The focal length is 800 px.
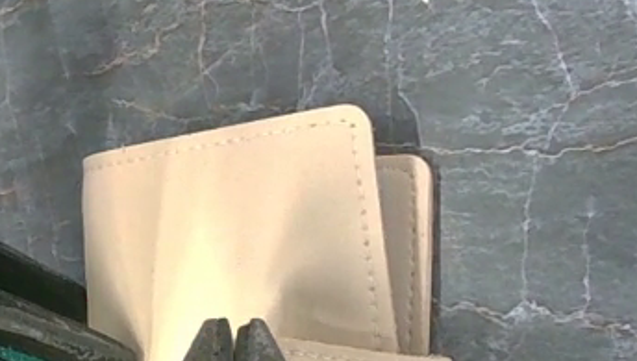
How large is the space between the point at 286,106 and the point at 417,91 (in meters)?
0.030

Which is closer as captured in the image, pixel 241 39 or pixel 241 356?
pixel 241 356

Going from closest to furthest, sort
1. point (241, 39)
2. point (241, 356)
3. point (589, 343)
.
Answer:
point (241, 356) → point (589, 343) → point (241, 39)

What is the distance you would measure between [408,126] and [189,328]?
6.2 cm

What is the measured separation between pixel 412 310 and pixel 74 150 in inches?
3.75

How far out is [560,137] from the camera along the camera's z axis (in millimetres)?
160

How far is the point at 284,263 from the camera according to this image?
16.0cm

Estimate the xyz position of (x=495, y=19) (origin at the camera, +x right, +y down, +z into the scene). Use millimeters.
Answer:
(35, -32, 166)

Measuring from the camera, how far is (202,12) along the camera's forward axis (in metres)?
0.189

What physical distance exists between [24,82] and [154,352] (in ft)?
0.278

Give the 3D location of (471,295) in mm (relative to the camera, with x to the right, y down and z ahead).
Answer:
(30, 23, 163)

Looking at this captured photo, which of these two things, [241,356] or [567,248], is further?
[567,248]

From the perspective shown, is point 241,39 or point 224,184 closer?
point 224,184

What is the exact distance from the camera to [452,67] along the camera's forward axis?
0.168 meters

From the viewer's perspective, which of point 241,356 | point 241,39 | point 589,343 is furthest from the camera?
point 241,39

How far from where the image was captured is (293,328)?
15.9 centimetres

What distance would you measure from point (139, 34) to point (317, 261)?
7.7 cm

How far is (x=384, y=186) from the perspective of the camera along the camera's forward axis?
167 millimetres

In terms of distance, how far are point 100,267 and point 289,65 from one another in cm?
6.2

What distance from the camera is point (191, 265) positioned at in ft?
0.544

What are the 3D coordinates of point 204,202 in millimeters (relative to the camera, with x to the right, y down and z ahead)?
(-24, 5, 165)

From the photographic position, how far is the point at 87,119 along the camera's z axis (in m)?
0.199

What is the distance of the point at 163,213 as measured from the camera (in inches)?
6.62
